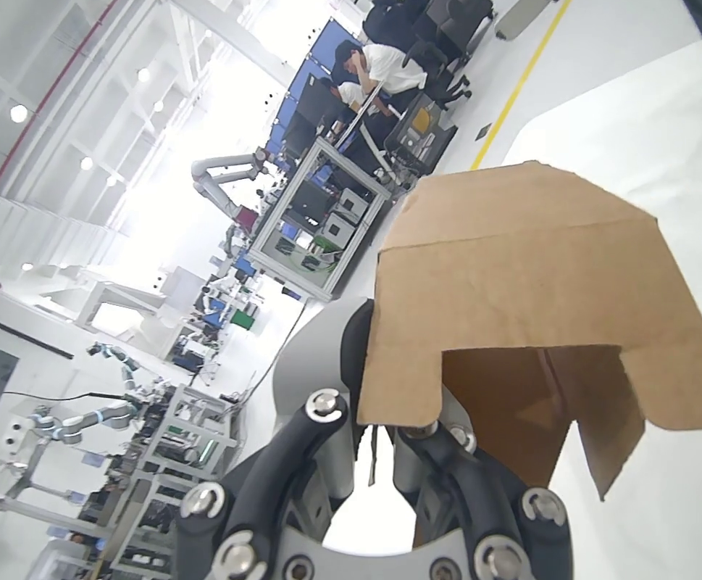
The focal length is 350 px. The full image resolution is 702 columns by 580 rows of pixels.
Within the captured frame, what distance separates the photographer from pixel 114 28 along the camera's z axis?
24.161 ft

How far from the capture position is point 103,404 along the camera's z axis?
3532 mm

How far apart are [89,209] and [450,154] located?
8.532 metres

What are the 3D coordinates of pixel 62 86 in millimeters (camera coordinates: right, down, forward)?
(-5888, -4157, 7368)

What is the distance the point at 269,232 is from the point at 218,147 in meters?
6.176

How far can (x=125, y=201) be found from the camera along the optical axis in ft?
26.370

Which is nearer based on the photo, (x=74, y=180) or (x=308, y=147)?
(x=308, y=147)

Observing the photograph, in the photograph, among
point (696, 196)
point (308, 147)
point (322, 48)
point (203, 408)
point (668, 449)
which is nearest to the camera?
point (668, 449)

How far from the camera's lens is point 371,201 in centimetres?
344.4

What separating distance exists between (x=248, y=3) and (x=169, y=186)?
13.425 feet

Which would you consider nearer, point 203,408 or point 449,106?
point 449,106

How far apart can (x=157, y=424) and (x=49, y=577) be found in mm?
1588

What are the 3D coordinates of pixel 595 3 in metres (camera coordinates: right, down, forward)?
(1.516, -1.795, 2.106)

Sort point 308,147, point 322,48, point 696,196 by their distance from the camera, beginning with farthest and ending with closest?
point 322,48
point 308,147
point 696,196

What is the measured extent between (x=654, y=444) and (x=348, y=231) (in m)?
3.158

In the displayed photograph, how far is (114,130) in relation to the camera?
8.036 metres

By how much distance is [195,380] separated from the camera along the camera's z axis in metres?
8.383

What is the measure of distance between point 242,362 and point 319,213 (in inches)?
135.92

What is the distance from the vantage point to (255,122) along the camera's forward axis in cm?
827.3

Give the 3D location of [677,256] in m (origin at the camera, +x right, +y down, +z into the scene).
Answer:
(0.278, -0.031, 0.272)

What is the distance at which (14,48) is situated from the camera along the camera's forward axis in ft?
22.462

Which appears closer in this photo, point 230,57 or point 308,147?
point 308,147

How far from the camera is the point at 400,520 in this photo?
37.6 cm
